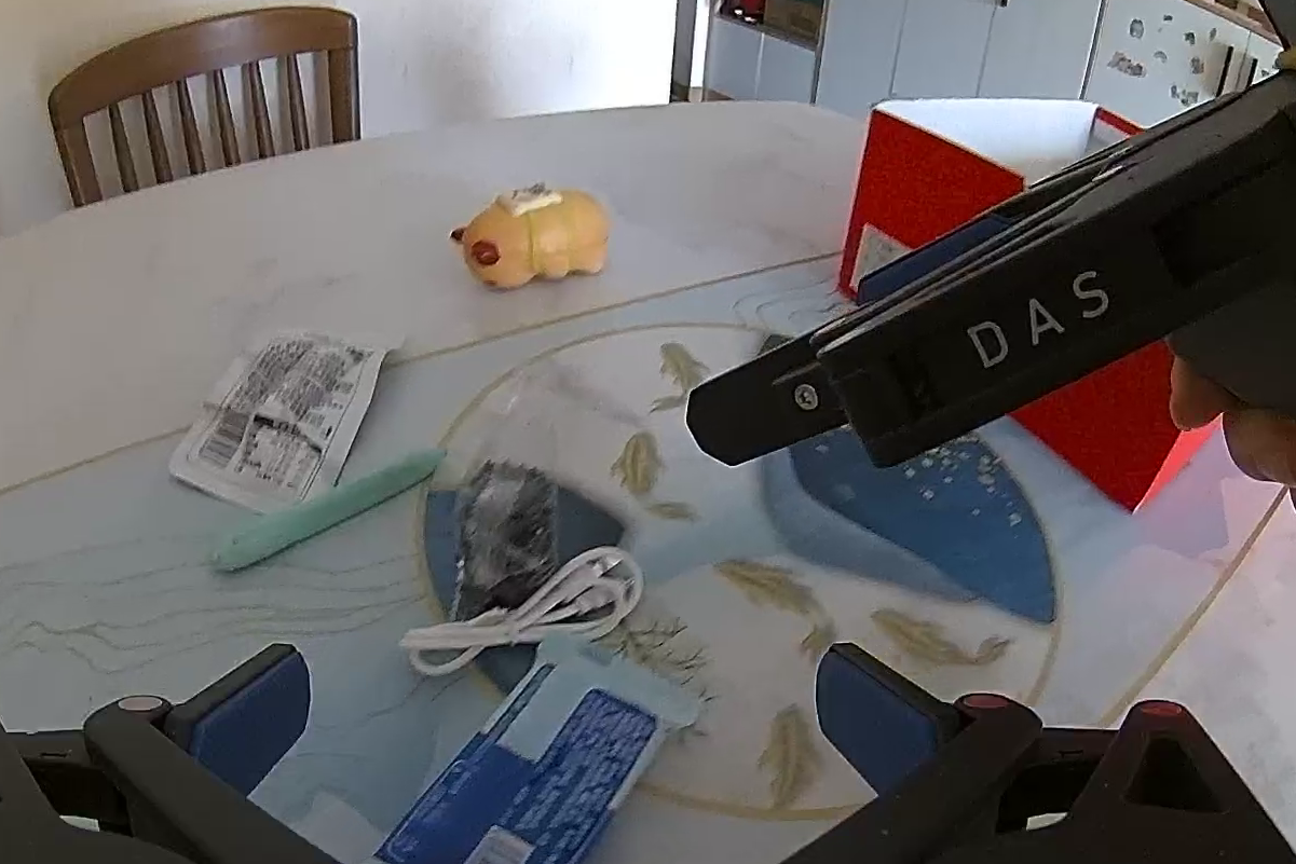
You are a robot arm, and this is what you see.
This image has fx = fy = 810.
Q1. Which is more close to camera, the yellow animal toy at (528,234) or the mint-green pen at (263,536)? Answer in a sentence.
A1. The mint-green pen is closer.

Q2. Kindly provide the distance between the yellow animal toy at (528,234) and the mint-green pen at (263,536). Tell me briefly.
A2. About 194 millimeters.

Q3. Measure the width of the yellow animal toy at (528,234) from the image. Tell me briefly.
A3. 42 millimeters, roughly.

